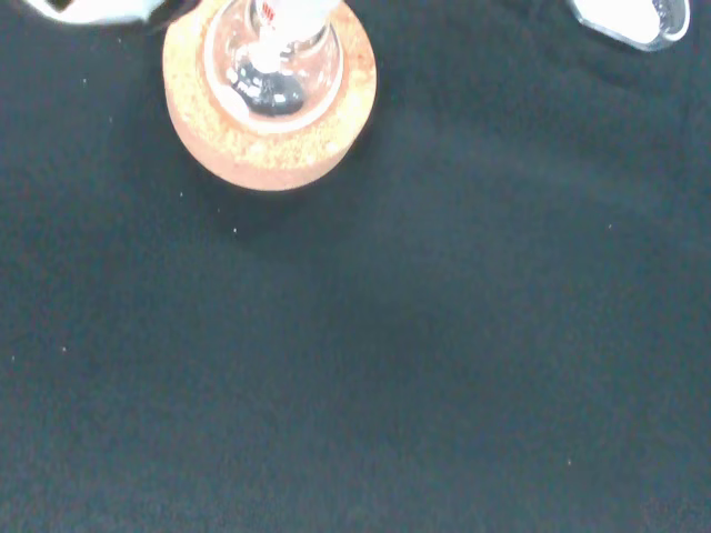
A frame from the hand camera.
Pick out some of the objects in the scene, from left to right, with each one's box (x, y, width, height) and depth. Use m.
round cork ring: [163, 0, 214, 191], 0.247 m
clear glass flask: [203, 0, 141, 133], 0.238 m

